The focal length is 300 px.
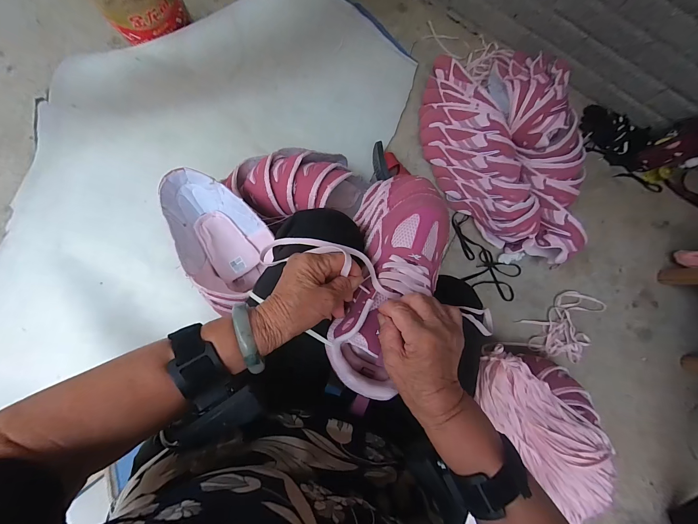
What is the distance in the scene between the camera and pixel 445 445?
0.841 ft

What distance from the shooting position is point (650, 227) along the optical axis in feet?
2.777

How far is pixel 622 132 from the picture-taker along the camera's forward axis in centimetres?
82.4

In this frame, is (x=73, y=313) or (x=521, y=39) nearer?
(x=73, y=313)

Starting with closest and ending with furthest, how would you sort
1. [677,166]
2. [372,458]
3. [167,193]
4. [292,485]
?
[292,485], [372,458], [167,193], [677,166]

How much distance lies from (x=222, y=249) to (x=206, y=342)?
0.351 metres

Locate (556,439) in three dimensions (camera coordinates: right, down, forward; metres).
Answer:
(0.431, 0.368, 0.615)

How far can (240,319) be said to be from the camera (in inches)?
10.23

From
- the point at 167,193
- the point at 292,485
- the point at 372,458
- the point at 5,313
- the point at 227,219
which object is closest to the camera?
the point at 292,485

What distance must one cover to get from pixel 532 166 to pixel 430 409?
71.3 cm

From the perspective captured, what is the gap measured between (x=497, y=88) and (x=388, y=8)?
396 millimetres

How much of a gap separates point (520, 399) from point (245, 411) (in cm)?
62.9

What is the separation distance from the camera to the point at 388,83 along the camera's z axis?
0.779 metres

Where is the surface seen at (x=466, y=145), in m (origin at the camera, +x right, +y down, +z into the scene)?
(0.288, -0.285, 0.726)

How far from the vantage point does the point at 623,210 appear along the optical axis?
85.5 cm

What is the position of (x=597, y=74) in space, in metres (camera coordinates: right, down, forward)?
(0.668, -0.504, 0.798)

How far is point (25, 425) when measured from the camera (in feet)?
0.628

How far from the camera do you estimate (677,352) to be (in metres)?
0.866

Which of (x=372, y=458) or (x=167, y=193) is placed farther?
(x=167, y=193)

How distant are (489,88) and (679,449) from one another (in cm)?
114.8

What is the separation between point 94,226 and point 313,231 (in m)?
0.664

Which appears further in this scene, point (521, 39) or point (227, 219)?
point (521, 39)

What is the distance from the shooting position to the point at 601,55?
0.749 meters
